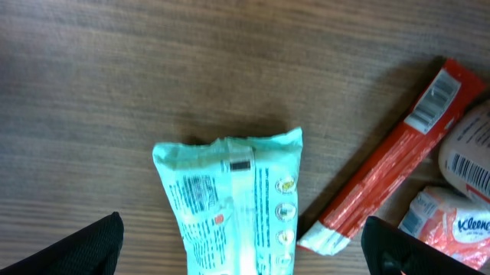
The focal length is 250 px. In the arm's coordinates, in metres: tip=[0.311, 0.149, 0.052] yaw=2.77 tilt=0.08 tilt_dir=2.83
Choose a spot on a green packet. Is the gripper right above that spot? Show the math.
Green packet: at (230, 178)
Spot straight below the gripper: (237, 178)
Error right in the picture: about -0.004 m
Error up in the picture: about 0.001 m
Picture right, in the arm's axes = (cos(yaw), sin(yaw)) = (cos(2.77), sin(2.77)) = (-0.932, 0.363)
Picture up, in the arm's axes = (-sin(yaw), cos(yaw)) = (-0.363, -0.932)
Move = error right * picture right + error up * picture up = -0.004 * (-0.932, 0.363) + 0.001 * (-0.363, -0.932) = (0.003, -0.002) m
Target = tip + move = (0.311, 0.149) + (0.003, -0.002) = (0.314, 0.147) m
Distance to move = sqrt(0.003^2 + (-0.002)^2) = 0.004 m
Lined up (within 0.02 m)? 0.004 < 0.02, so yes
